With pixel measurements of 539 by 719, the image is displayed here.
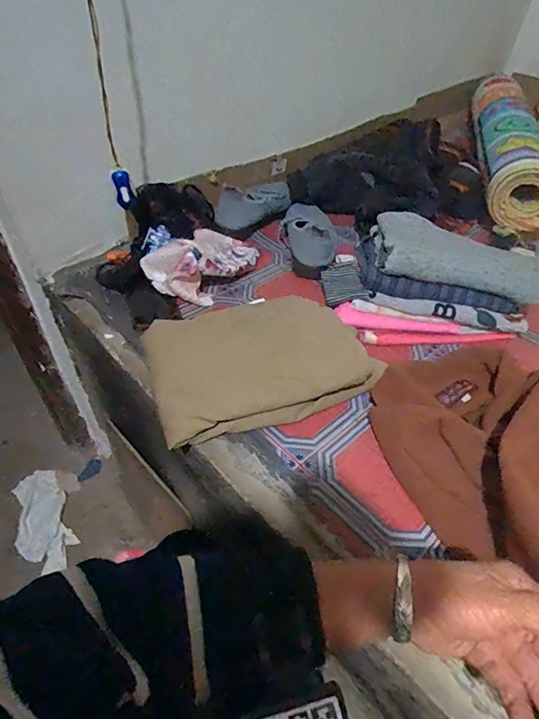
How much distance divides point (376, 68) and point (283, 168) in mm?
806

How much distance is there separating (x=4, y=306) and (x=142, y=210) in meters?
0.33

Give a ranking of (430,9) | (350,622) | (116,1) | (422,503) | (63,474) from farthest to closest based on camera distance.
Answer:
1. (430,9)
2. (63,474)
3. (116,1)
4. (422,503)
5. (350,622)

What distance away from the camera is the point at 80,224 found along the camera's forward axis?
92.4 centimetres

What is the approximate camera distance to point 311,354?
0.60 m

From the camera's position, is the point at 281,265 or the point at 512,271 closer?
the point at 512,271

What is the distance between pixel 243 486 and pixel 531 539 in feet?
0.97

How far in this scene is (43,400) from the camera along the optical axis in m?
1.07

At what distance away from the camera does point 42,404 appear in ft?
3.54

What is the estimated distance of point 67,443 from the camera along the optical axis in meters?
1.17

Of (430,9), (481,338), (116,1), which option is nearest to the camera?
(116,1)

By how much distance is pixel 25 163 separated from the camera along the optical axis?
68.3cm

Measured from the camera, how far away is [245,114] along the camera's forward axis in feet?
3.73

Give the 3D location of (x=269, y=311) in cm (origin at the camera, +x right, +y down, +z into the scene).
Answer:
(0.0, -7.2, 64.3)

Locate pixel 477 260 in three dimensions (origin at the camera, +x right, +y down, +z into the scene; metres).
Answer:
(0.334, -0.158, 0.695)

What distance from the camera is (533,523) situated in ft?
1.23

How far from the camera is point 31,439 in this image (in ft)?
3.71

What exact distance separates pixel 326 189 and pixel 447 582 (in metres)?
0.91

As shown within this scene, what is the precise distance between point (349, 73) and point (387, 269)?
1154mm

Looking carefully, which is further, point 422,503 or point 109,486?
point 109,486

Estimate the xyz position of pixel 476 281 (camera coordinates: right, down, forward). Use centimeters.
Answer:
(33.3, -12.6, 70.0)

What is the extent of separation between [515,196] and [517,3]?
1.16 metres

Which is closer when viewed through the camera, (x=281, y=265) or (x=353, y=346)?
(x=353, y=346)
